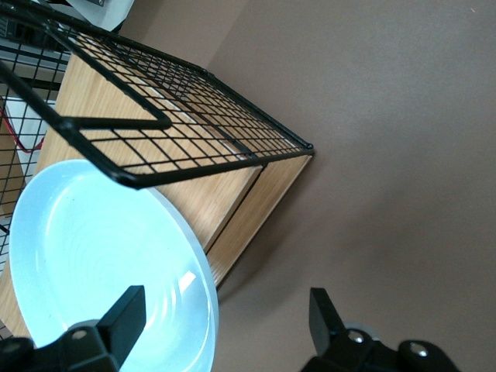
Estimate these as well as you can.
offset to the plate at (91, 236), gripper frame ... 102 mm to the left, 18 mm up and 54 mm forward
